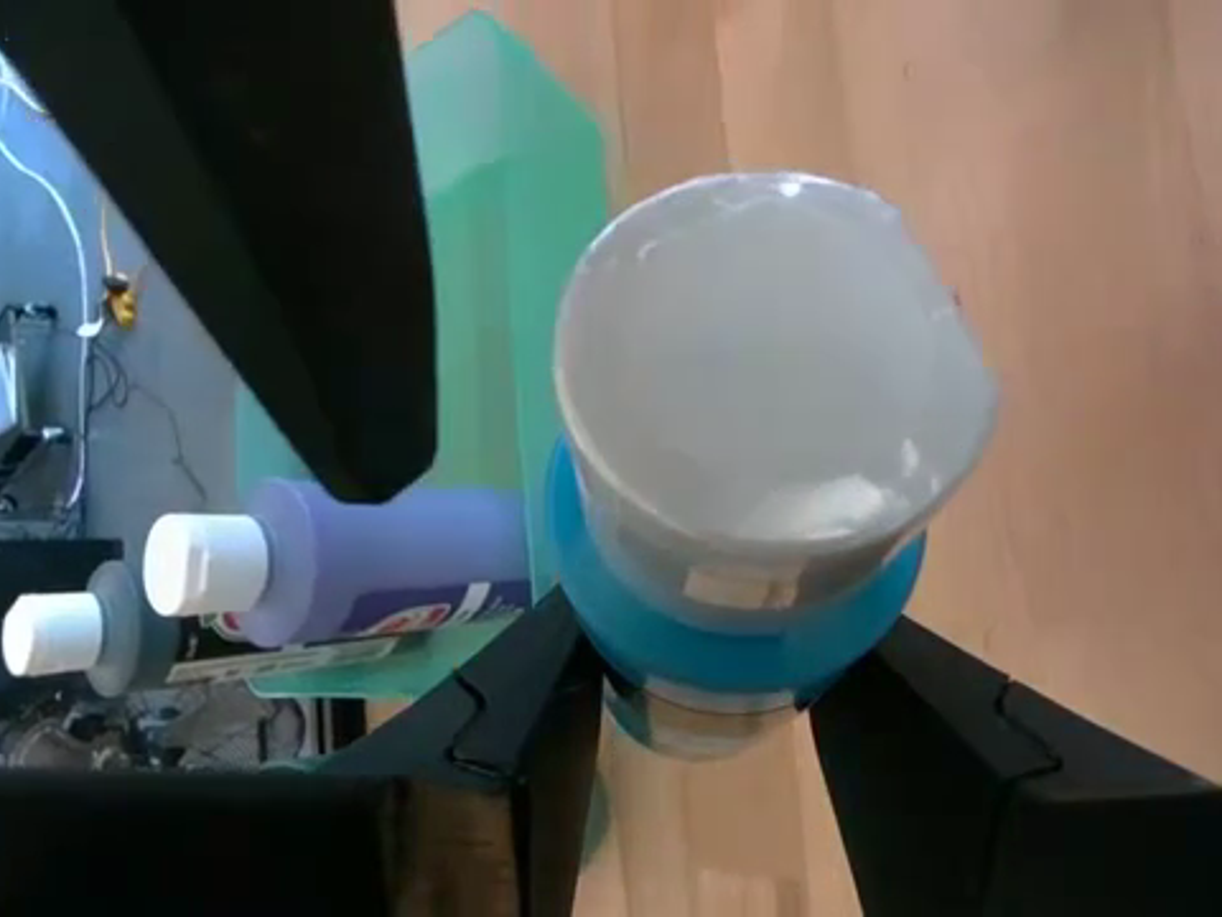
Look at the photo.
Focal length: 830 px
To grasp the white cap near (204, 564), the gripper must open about 3.2 centimetres.
